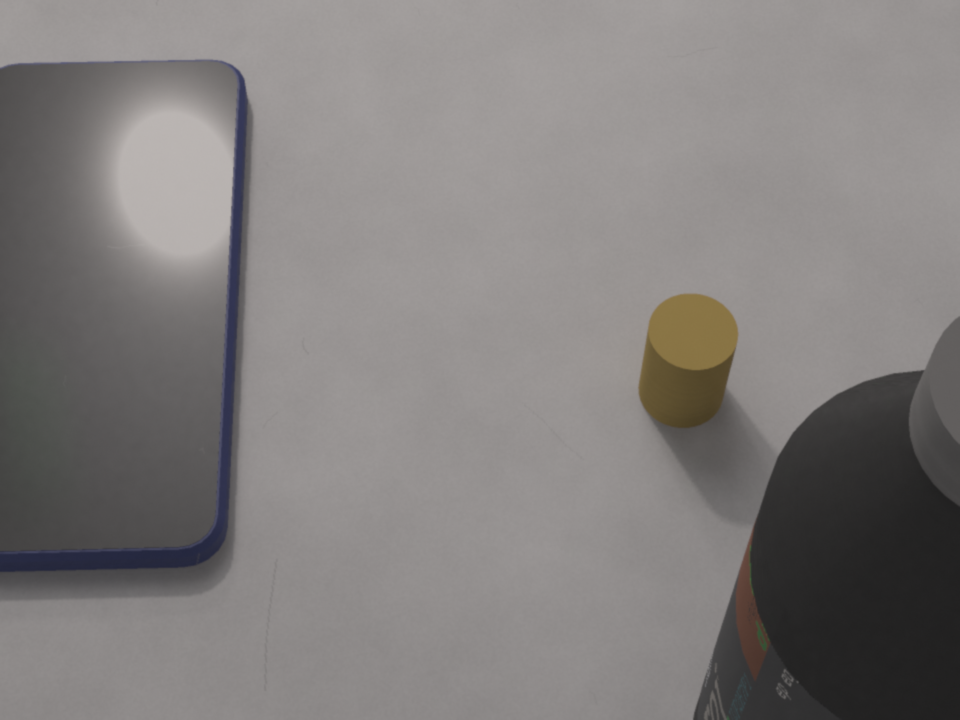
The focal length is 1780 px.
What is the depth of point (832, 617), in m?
0.27
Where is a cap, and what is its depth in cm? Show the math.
Location: (687, 360)
Opposite edges: (677, 427), (699, 294)
Size in the image = √((699 − 677)² + (427 − 294)²) = 135 px
Real size ≈ 3.3 cm
Depth = focal length × real size ÷ size in the image = 1780 × 3.3 ÷ 135 = 43.5 cm
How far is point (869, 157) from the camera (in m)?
0.46
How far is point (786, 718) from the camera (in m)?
0.30
